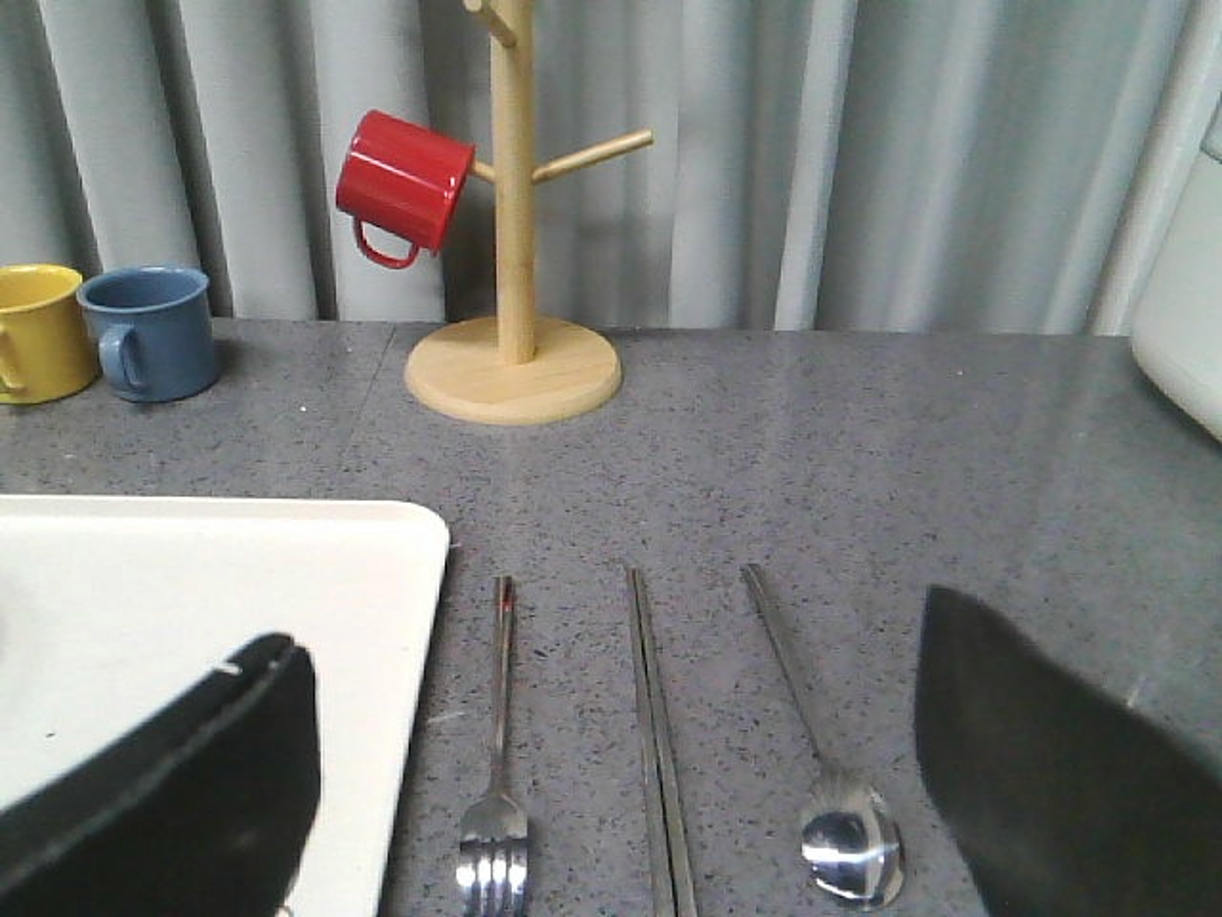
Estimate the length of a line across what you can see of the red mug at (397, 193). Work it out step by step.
True size ≈ 7.1 cm
Endpoints: (339, 172), (450, 214)
Size in pixels = √((450 − 339)² + (214 − 172)²) = 119 px
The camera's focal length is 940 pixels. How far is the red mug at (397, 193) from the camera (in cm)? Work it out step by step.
Distance = focal length × true size / size in pixels = 940 × 7.1 / 119 = 56.1 cm
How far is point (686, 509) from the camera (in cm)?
52.5
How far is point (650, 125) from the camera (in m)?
0.679
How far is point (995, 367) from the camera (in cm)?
69.5
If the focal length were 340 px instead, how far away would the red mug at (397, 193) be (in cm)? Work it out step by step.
Distance = focal length × true size / size in pixels = 340 × 7.1 / 119 = 20.3 cm
